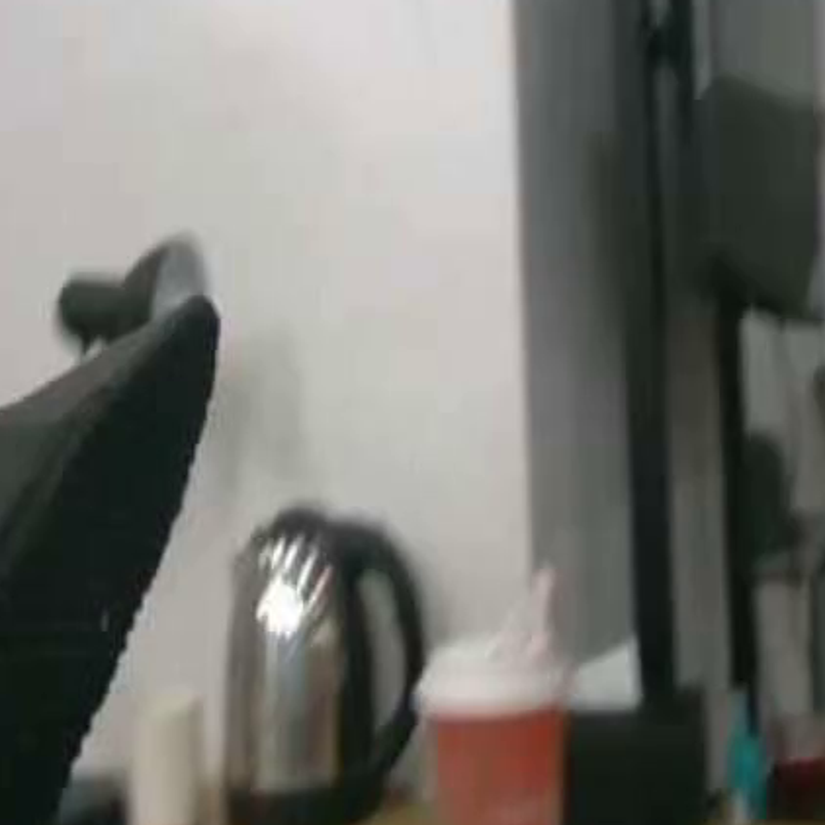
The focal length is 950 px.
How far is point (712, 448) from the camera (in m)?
1.579
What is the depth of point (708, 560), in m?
1.480
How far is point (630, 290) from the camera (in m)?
1.058
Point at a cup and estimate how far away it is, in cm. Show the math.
Pixel: (489, 702)
Edge pixels: (437, 797), (560, 801)
Apparent span = √((560 - 437)² + (801 - 797)²) = 123 px
Actual span ≈ 7.0 cm
Depth = focal length · actual span / apparent span = 950 · 7.0 / 123 = 54.1 cm
